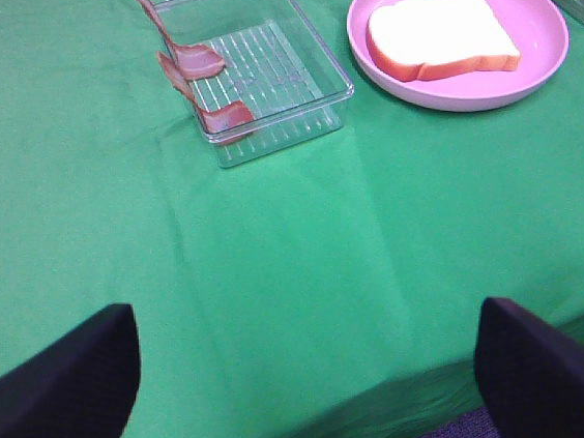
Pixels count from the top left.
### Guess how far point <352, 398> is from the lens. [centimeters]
Close to 34.3 centimeters.

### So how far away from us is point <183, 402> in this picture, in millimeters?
Looks like 345 millimeters.

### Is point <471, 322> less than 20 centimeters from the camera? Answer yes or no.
no

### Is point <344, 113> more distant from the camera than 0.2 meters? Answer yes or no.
yes

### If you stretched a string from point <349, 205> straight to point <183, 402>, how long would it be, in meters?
I'd say 0.193 meters.

